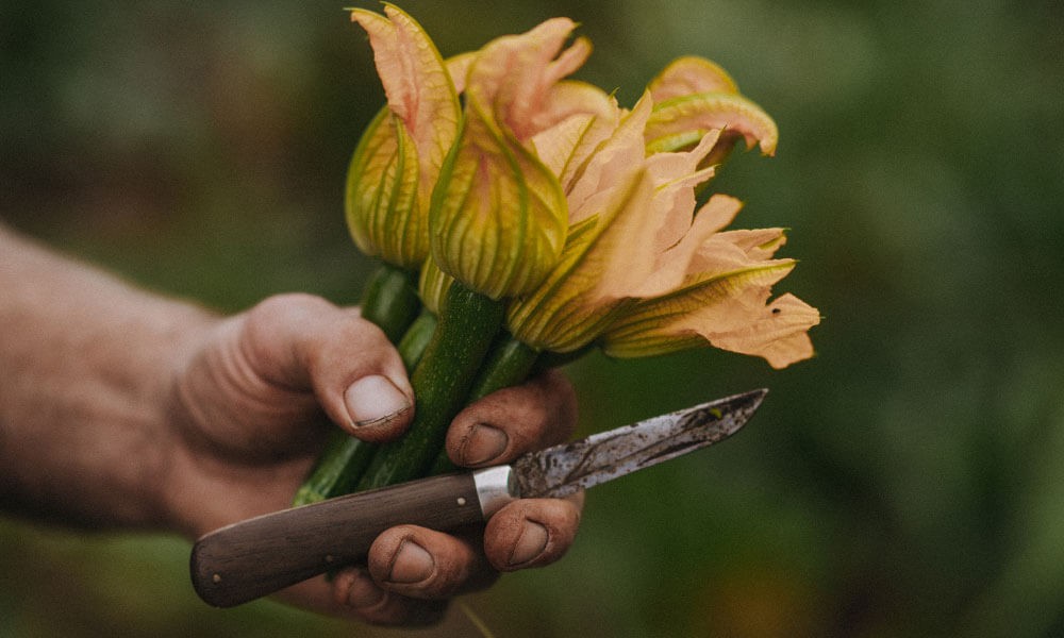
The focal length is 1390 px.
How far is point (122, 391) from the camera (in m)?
0.53
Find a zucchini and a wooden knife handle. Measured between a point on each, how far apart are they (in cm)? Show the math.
Zucchini: at (439, 386), depth: about 38.9 cm
Wooden knife handle: at (320, 536), depth: about 39.6 cm
Difference in the image plane: about 5.5 cm
Depth difference = 39.6 - 38.9 = 0.7 cm
Straight-line distance = sqrt(difference in the image plane^2 + depth difference^2) = sqrt(5.5^2 + 0.7^2) = 5.5 cm
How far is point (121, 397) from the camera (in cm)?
53.2
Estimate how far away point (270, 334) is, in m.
0.44
